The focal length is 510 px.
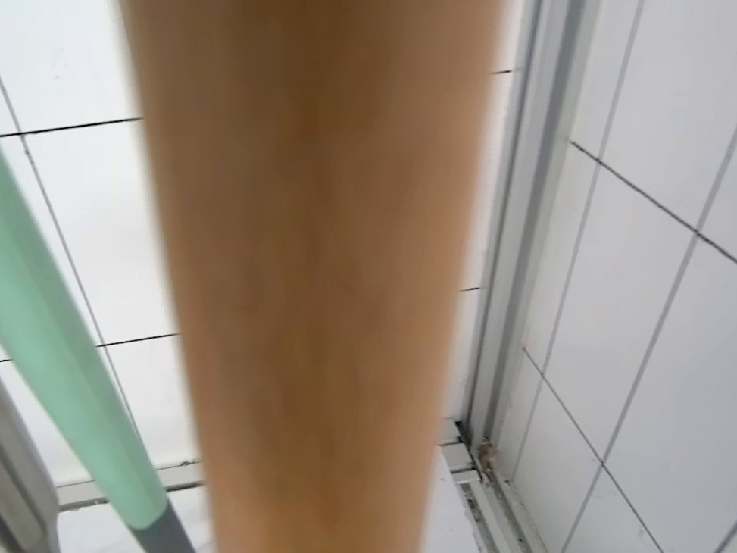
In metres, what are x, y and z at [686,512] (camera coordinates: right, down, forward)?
(0.168, 0.119, 0.285)

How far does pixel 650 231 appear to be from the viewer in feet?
0.958

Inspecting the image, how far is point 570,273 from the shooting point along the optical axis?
367 mm

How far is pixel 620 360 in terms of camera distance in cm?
32.6

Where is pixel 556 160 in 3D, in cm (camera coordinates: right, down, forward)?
(12.0, -6.9, 35.8)

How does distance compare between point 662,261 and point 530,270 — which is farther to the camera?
point 530,270

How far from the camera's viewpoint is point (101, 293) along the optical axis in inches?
14.03

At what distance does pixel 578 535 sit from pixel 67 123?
0.443m

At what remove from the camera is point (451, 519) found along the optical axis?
1.359 feet

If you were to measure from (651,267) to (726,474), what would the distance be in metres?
0.101

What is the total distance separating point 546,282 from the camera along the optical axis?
0.397m

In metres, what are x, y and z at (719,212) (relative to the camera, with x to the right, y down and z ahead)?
(0.153, -0.025, 0.249)

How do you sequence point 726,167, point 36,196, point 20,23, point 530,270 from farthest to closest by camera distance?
point 530,270 → point 36,196 → point 20,23 → point 726,167

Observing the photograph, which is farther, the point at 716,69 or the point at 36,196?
the point at 36,196

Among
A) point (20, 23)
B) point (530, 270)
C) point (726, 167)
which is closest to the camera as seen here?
point (726, 167)

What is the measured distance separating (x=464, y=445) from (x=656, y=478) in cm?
20.9

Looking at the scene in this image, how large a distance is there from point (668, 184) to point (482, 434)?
291mm

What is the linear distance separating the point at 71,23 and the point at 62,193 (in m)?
0.096

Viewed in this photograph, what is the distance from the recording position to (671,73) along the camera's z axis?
270 millimetres

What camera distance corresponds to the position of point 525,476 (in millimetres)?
463

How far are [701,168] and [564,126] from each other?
104 millimetres

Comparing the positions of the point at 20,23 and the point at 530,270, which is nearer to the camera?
the point at 20,23

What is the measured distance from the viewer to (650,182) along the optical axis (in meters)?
0.289
